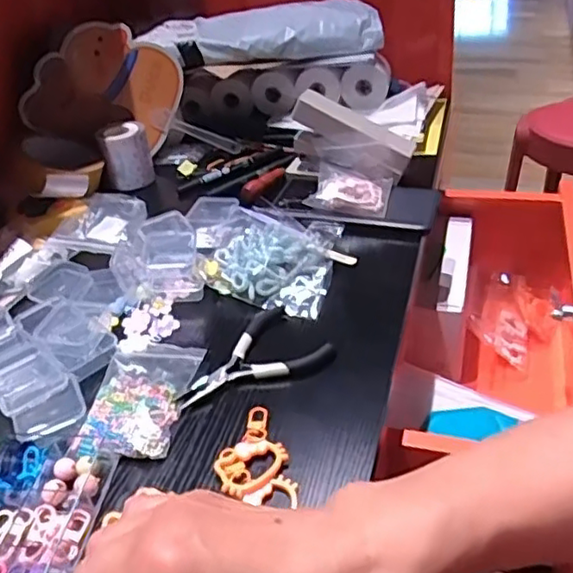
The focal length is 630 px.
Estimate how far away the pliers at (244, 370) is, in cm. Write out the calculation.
Edge pixels: (175, 400), (334, 351)
True span across the line of sight: about 11.9 cm
Apparent span = sqrt((334 - 175)^2 + (400 - 351)^2) = 166 px
Depth = focal length * true span / apparent span = 630 * 11.9 / 166 = 45.2 cm
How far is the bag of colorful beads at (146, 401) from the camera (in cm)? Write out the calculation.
Edge pixels: (71, 447), (203, 350)
True span across the line of sight: about 11.3 cm
Apparent span = sqrt((203 - 71)^2 + (447 - 350)^2) = 164 px
Depth = focal length * true span / apparent span = 630 * 11.3 / 164 = 43.4 cm
